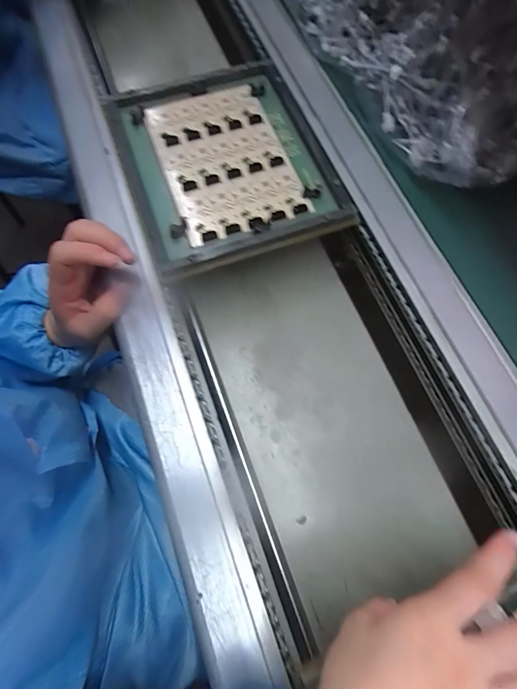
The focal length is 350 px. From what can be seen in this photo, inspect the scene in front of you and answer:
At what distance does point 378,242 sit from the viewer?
0.349 metres

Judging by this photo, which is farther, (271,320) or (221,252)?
(271,320)

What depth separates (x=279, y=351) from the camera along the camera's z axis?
1.401 feet

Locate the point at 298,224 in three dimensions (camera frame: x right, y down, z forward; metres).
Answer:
(0.040, -0.119, 0.351)

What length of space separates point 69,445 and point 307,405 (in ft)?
0.799

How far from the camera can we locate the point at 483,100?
34.6 centimetres

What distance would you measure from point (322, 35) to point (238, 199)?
0.275m

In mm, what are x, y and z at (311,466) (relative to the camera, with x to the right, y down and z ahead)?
(58, 134, 389)

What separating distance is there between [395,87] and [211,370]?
1.258 feet

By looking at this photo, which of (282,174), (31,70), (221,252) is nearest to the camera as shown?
(221,252)

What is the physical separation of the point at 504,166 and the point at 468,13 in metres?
0.163

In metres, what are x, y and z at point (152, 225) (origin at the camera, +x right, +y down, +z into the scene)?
(-0.103, -0.116, 0.344)

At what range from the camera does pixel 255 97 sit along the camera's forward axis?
415 mm

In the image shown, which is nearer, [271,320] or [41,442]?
[41,442]

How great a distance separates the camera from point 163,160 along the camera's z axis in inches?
14.97

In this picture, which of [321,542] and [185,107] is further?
[185,107]

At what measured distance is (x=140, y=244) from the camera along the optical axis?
338 millimetres

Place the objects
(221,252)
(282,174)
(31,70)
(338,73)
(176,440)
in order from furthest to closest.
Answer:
1. (31,70)
2. (338,73)
3. (282,174)
4. (221,252)
5. (176,440)

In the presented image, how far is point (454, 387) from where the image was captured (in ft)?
1.023

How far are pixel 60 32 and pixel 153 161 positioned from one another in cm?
21.7

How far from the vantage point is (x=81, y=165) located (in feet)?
1.200

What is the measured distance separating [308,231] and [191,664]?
0.514 metres

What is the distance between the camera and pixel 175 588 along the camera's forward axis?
43.8 centimetres
